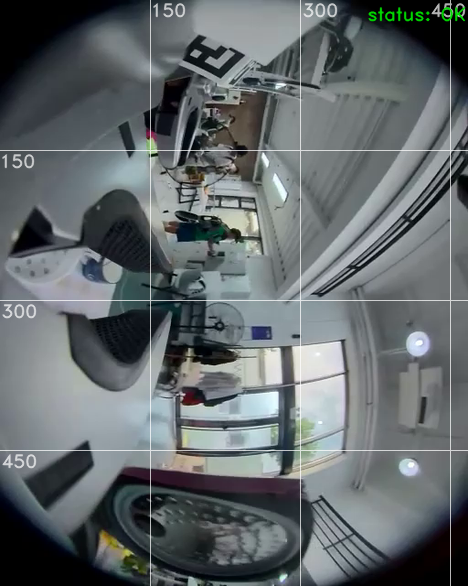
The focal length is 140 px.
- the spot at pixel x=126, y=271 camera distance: 1.25 metres
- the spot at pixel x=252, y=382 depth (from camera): 2.72 metres
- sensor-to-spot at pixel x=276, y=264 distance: 3.56 metres
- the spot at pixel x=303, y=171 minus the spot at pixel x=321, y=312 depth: -1.09 metres
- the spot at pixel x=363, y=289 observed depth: 3.01 metres
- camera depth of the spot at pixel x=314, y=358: 2.97 metres
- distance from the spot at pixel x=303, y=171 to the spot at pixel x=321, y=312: 3.28 metres
